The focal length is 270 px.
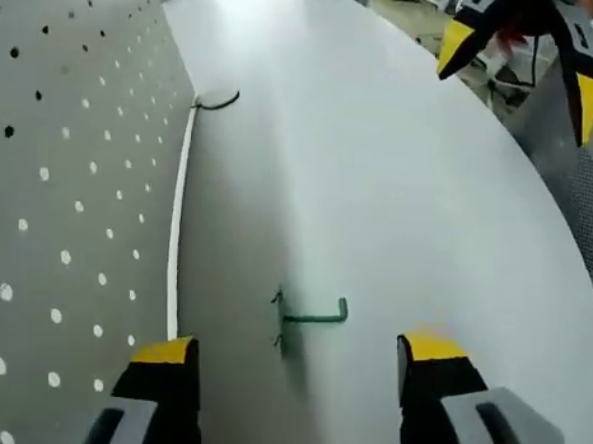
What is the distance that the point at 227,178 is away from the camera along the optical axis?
0.749 ft

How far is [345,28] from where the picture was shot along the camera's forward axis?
1.293ft

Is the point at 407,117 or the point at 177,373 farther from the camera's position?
the point at 407,117

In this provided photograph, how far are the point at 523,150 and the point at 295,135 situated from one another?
0.845 ft

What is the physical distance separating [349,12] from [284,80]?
0.354 meters

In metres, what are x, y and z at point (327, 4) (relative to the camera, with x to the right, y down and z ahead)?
(0.078, -0.538, 0.504)

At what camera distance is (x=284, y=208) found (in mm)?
206

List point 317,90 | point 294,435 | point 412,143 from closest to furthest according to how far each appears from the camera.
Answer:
point 294,435, point 412,143, point 317,90

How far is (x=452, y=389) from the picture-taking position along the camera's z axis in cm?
6.1

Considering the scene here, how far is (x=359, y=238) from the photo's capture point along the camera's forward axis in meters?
0.186

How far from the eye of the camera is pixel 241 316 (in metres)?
0.166

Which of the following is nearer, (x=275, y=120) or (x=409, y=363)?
(x=409, y=363)

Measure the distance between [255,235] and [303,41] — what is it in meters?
0.355

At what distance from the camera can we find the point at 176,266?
18.7cm

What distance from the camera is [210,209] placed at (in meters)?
0.213

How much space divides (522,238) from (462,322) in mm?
96

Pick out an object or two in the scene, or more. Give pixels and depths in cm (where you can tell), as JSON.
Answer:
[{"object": "grey perforated mounting board", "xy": [26, 197]}, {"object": "small green hook assembly", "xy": [299, 319], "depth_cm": 15.9}, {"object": "table", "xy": [395, 158], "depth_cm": 21.9}]

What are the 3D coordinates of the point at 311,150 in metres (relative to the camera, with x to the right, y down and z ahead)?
(0.013, -0.063, 0.234)
